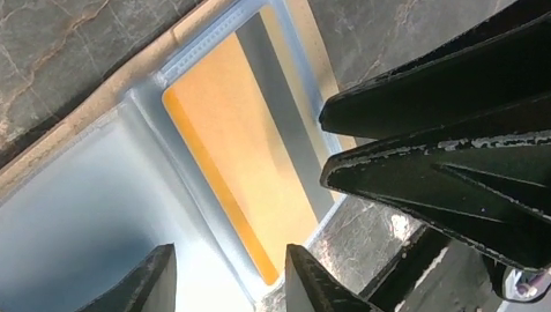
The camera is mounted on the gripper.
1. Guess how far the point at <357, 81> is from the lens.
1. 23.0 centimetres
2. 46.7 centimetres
1. 23.0 centimetres
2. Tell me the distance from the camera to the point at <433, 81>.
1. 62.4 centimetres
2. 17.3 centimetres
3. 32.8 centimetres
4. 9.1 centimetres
2. 17.3 centimetres
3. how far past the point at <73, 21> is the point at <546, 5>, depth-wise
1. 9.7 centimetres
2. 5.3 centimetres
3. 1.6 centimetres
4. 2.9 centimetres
4. 2.9 centimetres
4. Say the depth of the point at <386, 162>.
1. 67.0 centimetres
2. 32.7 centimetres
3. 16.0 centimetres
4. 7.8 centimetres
3. 16.0 centimetres
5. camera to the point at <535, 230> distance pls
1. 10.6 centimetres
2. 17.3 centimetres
2. 17.3 centimetres
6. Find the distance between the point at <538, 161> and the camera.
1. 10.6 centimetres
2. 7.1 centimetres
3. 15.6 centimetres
3. 15.6 centimetres
